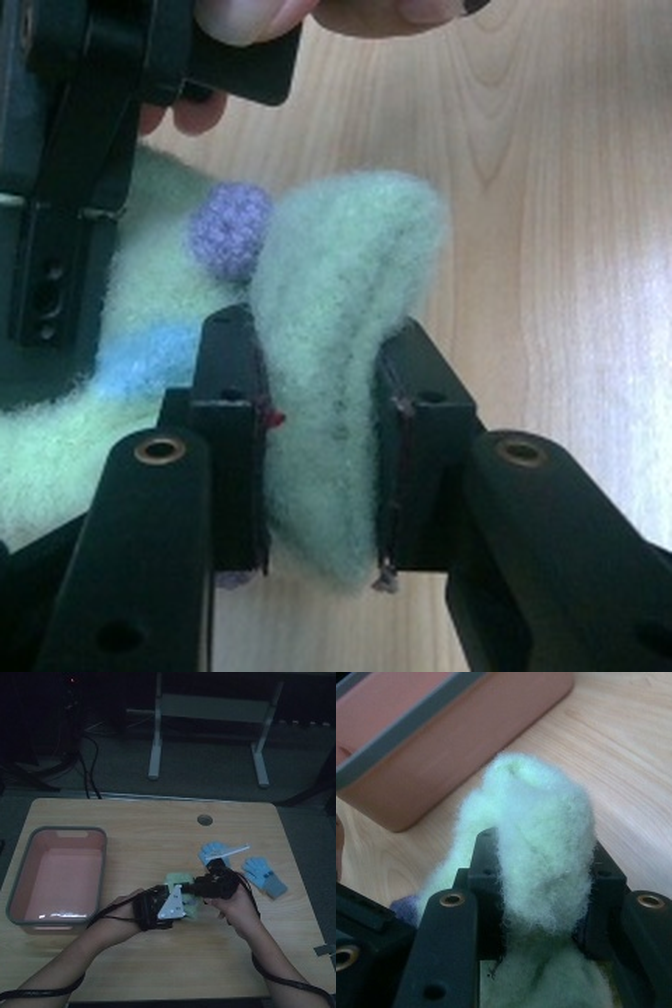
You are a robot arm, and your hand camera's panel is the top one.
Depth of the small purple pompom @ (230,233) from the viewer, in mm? 106mm
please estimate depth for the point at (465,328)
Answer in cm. 20.0cm
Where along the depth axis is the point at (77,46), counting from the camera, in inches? 3.1in
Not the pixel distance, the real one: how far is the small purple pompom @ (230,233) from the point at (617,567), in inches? 3.0in
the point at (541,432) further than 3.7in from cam yes
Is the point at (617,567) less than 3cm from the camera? no
